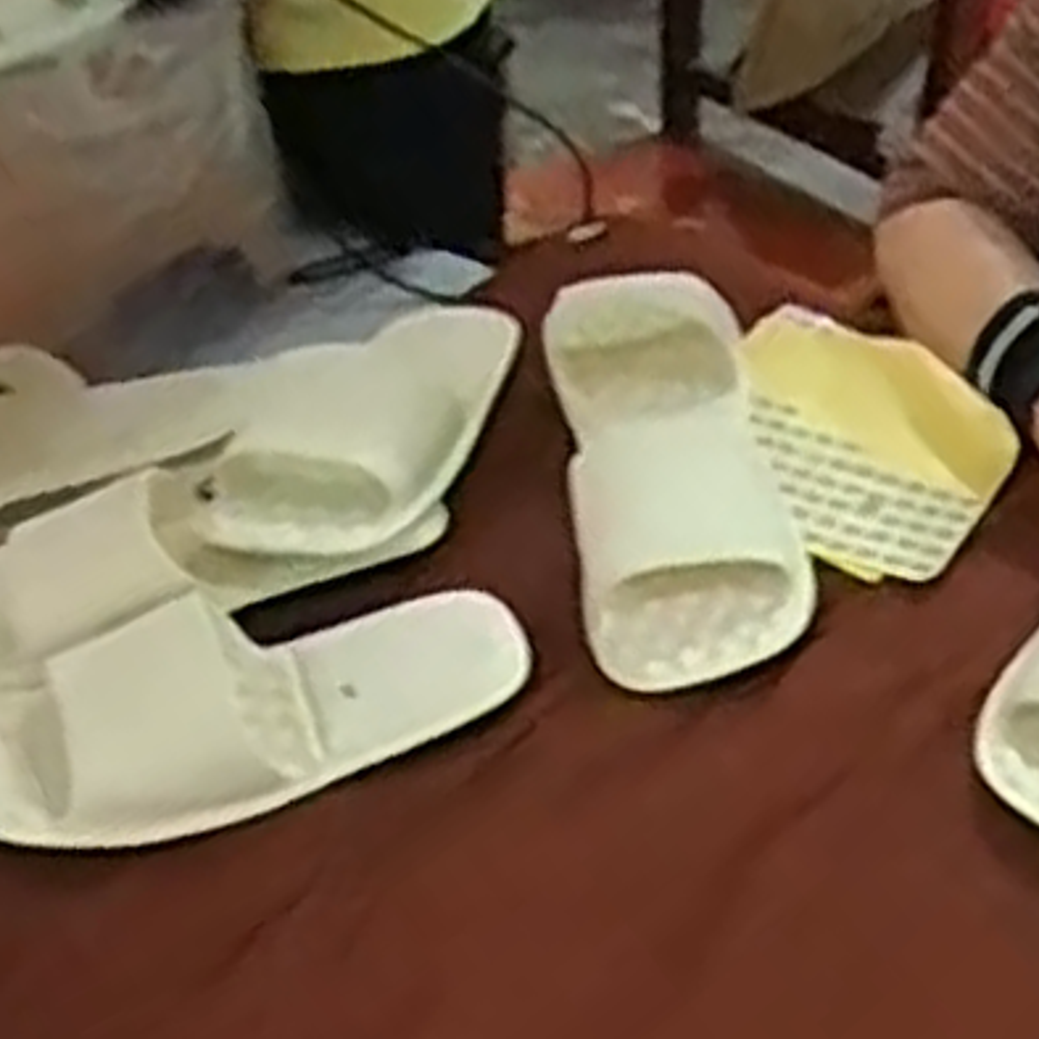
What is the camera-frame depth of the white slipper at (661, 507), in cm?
87.5
